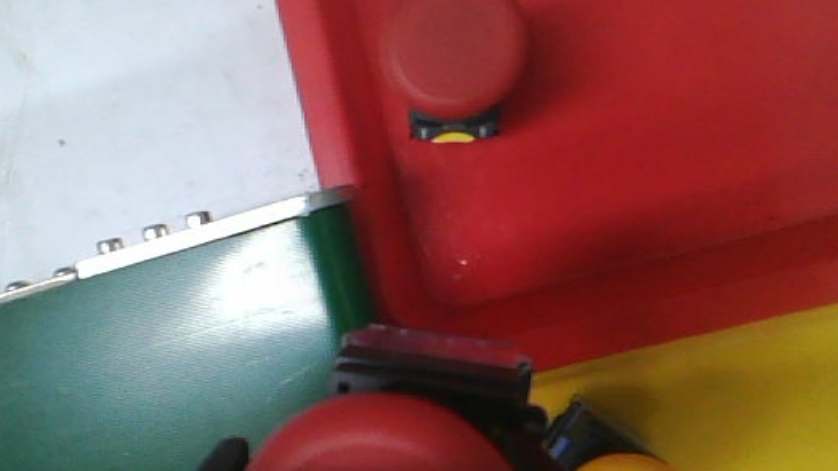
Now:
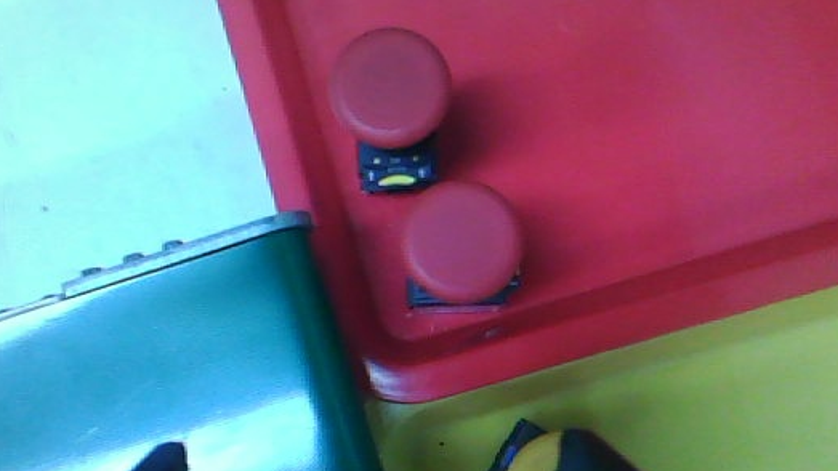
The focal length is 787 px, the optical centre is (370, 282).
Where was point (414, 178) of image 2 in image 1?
[473, 137]
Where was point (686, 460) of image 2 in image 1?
[751, 446]
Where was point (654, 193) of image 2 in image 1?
[748, 149]
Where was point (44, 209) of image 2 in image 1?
[61, 142]
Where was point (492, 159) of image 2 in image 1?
[562, 102]
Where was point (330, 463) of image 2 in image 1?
hidden
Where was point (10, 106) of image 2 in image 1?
[19, 22]
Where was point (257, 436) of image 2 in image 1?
hidden
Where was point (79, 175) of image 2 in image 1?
[98, 105]
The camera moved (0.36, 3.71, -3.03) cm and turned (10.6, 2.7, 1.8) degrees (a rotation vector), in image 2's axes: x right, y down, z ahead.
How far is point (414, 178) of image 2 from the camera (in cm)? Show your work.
Match in image 1: (473, 137)
Lens distortion: small
With the camera's turn undone = (473, 137) rotated by (-10.6, -2.7, -1.8) degrees = (432, 282)
Parallax in y = 282 - 178 = 104 px
Pixels from centre = 282 - 282 = 0 px
Depth = (focal length * move down - pixels from centre * move ahead) / parallax = (787 * 3.71 - 0 * (-3.03)) / 104 = (2919.77 - 0) / 104 = 2919.77 / 104 = 28.1 cm
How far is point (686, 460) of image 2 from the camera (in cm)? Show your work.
Match in image 1: (751, 446)
Lens distortion: small
With the camera's turn undone = (751, 446) rotated by (-10.6, -2.7, -1.8) degrees = (733, 588)
Parallax in y = 588 - 460 = 128 px
Pixels from centre = 588 - 282 = 306 px
Depth = (focal length * move down - pixels from centre * move ahead) / parallax = (787 * 3.71 - 306 * (-3.03)) / 128 = (2919.77 - (-927.18)) / 128 = 3846.95 / 128 = 30.1 cm
